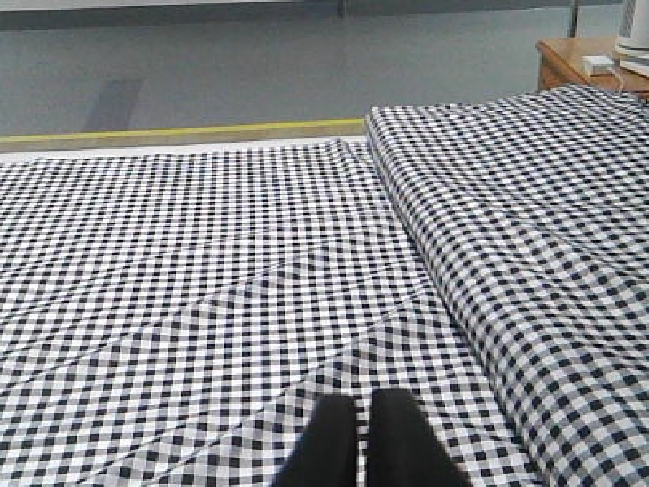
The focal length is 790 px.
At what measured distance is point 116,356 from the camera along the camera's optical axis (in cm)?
90.6

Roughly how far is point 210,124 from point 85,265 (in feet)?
7.081

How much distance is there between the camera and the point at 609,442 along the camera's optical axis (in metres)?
0.625

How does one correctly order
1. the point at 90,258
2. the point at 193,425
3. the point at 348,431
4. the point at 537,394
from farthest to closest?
the point at 90,258 > the point at 193,425 > the point at 537,394 > the point at 348,431

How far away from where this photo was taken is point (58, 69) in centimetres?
399.5

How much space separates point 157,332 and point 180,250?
0.208m

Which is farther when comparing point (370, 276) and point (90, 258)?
point (90, 258)

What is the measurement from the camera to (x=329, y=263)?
1.073 metres

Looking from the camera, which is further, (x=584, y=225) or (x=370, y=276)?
(x=370, y=276)

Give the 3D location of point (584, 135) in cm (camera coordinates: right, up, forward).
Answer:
(40.4, 16.8, 121.5)

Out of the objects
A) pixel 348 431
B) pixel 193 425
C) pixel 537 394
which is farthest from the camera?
pixel 193 425

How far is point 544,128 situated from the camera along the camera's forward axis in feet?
4.117

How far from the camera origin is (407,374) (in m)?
0.850

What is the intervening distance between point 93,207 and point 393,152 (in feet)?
1.585

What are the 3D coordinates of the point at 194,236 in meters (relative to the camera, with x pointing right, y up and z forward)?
(-0.188, 0.010, 1.165)

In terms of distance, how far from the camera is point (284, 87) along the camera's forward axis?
11.863ft

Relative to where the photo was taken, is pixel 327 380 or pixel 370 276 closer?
pixel 327 380

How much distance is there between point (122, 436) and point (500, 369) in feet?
1.238

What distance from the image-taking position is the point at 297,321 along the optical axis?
0.952m

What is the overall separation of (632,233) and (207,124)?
2.458 m

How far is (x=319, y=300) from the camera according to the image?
991mm

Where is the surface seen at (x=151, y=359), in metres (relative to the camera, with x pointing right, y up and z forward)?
(-0.193, -0.131, 0.899)

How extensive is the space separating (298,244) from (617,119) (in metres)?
0.561
